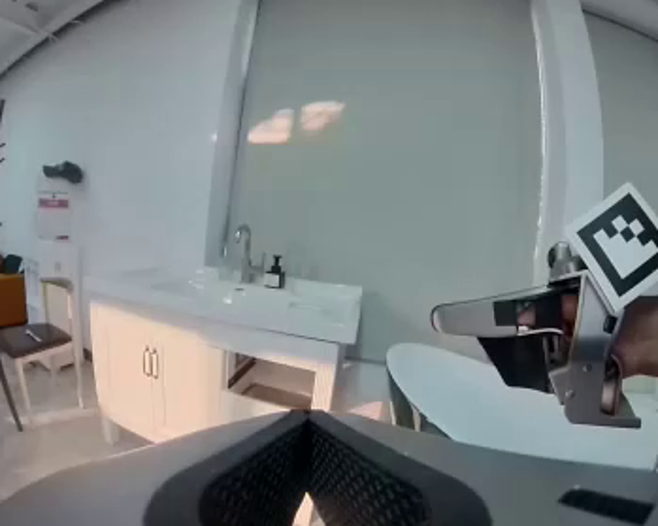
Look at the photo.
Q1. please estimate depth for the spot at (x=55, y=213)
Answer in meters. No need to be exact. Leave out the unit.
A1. 1.4

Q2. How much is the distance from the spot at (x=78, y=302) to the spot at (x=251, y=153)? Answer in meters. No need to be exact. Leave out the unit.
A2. 1.6

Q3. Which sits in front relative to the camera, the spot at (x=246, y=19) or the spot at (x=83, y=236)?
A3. spot at (x=246, y=19)

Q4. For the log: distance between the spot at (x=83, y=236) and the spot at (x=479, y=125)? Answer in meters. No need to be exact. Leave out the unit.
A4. 2.5

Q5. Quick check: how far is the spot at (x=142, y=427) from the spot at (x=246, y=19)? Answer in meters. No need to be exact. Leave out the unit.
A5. 2.2

